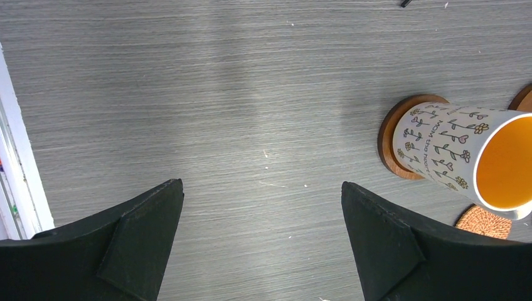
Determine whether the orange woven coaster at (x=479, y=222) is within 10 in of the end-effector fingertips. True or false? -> false
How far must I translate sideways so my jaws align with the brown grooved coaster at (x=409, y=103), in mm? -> right: 175 mm
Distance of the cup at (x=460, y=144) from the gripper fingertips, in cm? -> 19.4 cm
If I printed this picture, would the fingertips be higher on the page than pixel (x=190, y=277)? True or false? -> true
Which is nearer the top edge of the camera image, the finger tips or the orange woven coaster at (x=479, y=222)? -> the finger tips
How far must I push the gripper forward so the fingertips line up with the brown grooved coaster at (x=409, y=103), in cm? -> 17.1 cm
